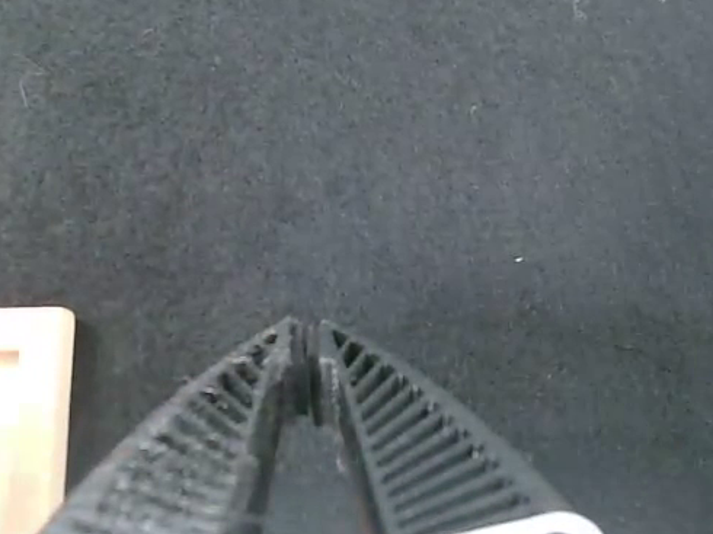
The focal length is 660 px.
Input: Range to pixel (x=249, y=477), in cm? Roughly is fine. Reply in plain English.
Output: Pixel (x=249, y=477) sits 9 cm from the camera.
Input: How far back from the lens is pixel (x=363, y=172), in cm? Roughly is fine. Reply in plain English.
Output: From the lens, pixel (x=363, y=172) is about 19 cm away.
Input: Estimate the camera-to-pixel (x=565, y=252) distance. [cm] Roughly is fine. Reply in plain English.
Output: The depth of pixel (x=565, y=252) is 18 cm.
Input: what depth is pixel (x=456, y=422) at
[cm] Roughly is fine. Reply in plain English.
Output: Pixel (x=456, y=422) is at a depth of 10 cm.
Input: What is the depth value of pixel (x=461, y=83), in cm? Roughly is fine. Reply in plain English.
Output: Seen from the camera, pixel (x=461, y=83) lies at a depth of 19 cm.
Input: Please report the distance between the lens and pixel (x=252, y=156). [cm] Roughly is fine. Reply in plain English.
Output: Pixel (x=252, y=156) appears at a camera distance of 19 cm.
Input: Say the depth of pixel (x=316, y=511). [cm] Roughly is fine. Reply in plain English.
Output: In this image, the depth of pixel (x=316, y=511) is roughly 16 cm.
